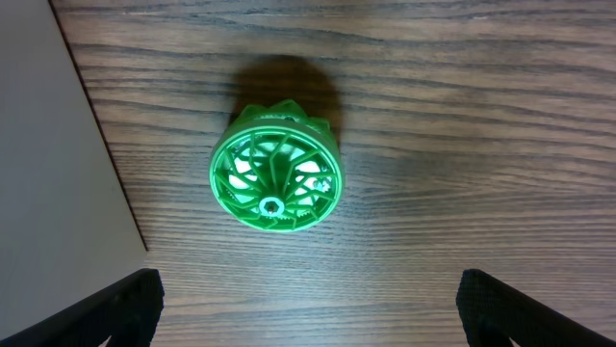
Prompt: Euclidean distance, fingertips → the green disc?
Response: The straight-line distance between the gripper tips and the green disc is 0.04 metres.

